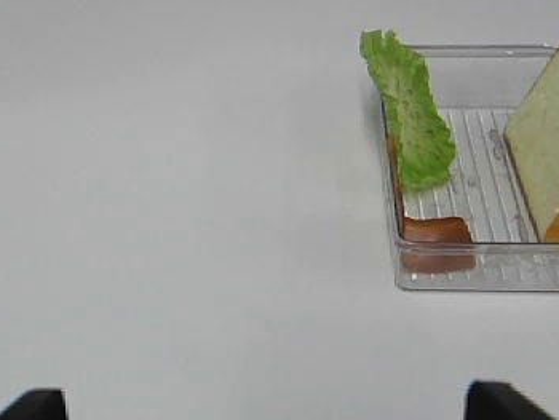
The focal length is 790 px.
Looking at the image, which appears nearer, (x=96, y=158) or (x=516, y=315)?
(x=516, y=315)

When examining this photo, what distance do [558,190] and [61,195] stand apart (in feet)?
1.06

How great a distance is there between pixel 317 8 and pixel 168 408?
40.0 cm

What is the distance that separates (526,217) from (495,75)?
0.12 m

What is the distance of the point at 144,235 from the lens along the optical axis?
1.682 ft

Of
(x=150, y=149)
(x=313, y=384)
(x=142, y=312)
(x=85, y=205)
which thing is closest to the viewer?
(x=313, y=384)

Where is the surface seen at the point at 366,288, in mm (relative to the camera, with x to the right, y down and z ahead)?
(54, 49, 487)

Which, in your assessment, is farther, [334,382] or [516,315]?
[516,315]

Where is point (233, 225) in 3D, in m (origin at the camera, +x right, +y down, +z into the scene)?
(-0.030, 0.011, 0.521)

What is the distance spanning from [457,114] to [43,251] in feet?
1.04

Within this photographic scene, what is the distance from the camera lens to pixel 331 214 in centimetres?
52.9

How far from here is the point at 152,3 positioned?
696 mm

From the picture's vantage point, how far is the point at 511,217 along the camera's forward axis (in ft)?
1.74

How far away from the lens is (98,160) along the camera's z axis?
0.56 m

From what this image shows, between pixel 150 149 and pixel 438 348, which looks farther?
pixel 150 149

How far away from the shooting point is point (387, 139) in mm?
504

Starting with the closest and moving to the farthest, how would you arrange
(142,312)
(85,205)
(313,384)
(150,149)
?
(313,384) → (142,312) → (85,205) → (150,149)

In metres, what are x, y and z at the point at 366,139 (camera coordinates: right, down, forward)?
(0.064, -0.051, 0.580)

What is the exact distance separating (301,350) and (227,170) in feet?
0.52

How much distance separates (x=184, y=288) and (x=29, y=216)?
0.12 m

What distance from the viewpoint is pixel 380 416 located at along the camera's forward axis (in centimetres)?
42.8

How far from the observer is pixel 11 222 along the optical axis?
0.52 metres

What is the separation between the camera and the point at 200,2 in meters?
0.70
